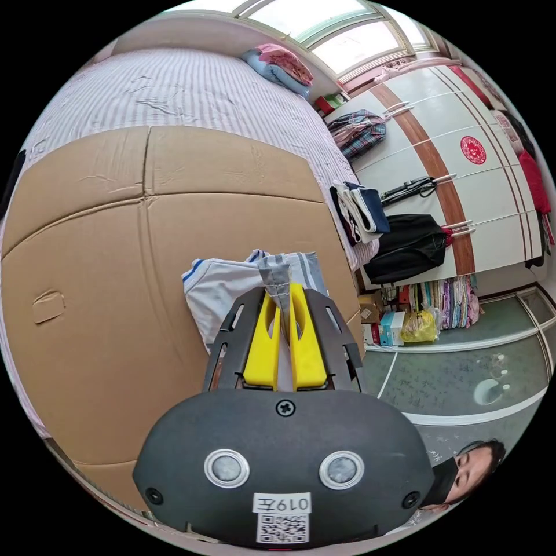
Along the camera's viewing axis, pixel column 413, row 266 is 135.2 cm out.
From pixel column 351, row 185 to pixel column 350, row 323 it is 67.0 cm.
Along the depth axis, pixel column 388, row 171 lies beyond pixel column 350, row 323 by 71.3 cm.
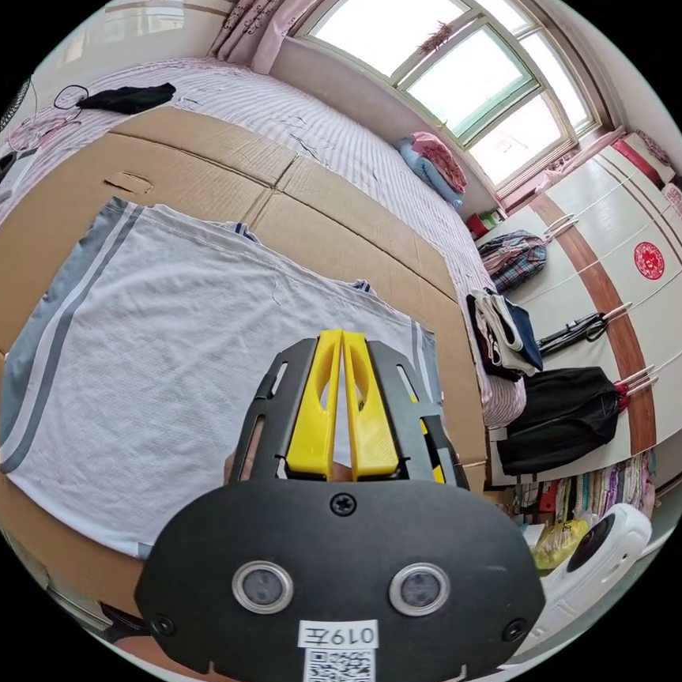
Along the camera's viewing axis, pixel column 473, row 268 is 110.5 cm out.
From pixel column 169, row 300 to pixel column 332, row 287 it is 24.2 cm.
